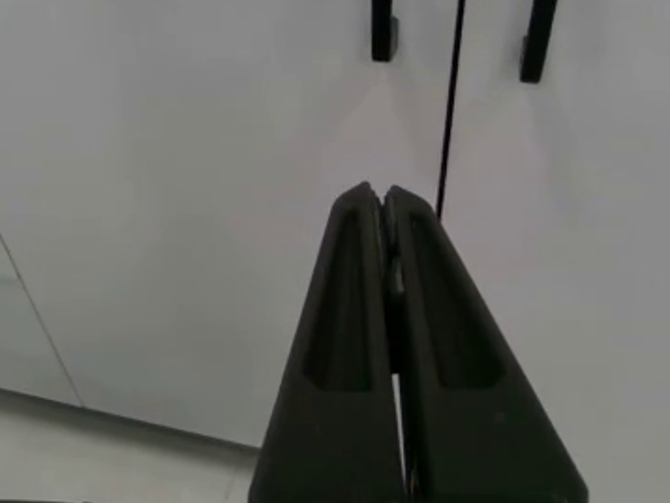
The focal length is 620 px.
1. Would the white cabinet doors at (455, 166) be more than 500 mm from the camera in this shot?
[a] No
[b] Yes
a
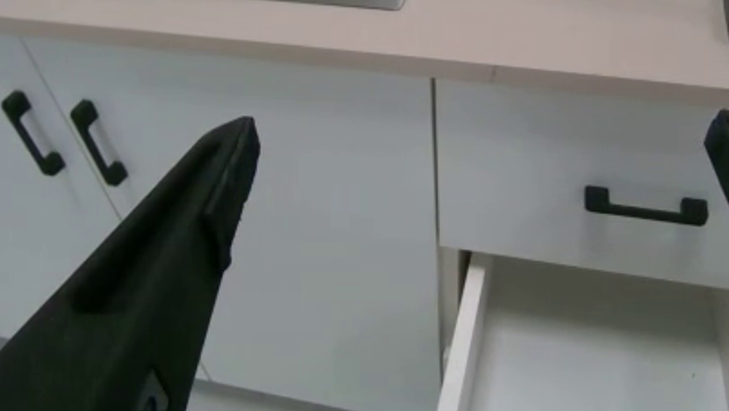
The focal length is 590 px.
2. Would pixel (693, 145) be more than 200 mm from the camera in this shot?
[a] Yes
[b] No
a
